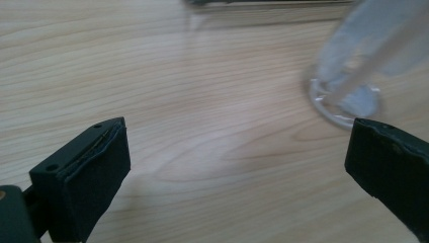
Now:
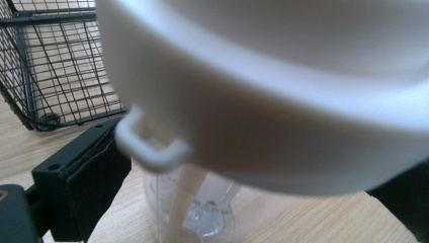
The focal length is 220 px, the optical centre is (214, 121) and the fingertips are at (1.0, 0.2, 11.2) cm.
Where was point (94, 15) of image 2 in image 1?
out of view
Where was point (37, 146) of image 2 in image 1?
[193, 15]
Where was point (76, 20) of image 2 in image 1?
out of view
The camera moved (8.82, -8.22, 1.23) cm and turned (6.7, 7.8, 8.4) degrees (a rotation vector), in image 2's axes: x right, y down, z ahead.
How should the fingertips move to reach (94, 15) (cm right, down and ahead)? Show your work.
In image 1: out of view, so can't triangulate
Depth: about 13.8 cm
Right of the camera = (x - centre x) * depth / focal length = (94 - 214) * 13.8 / 220 = -7.5 cm
Down from the camera = (y - centre y) * depth / focal length = (15 - 121) * 13.8 / 220 = -6.6 cm
From the fingertips = (right, down, depth) - fingertips = (-7.5, -6.6, 13.8) - (1.0, 0.2, 11.2) = (-8.5, -6.8, 2.6) cm
Would the fingertips close on that exact spot? no
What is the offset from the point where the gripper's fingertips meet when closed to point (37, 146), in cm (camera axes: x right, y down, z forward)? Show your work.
In image 1: (193, 15)
Lens distortion: small
Corrected for the turn = (193, 15) rotated by (-6.7, -7.8, -8.4) degrees = (151, 49)
Parallax in x = 151 - 37 = 114 px
Pixels from centre = 151 - 214 = -63 px
Depth = (focal length * move right - pixels from centre * move ahead) / parallax = (220 * 8.82 - (-63) * 1.23) / 114 = (1940.4 - (-77.49)) / 114 = 2017.89 / 114 = 17.7 cm
Right of the camera: about -14.4 cm
Down from the camera: about 2.0 cm
From the fingertips = (right, down, depth) - fingertips = (-14.4, 2.0, 17.7) - (1.0, 0.2, 11.2) = (-15.4, 1.8, 6.5) cm
Would the fingertips close on that exact spot? no
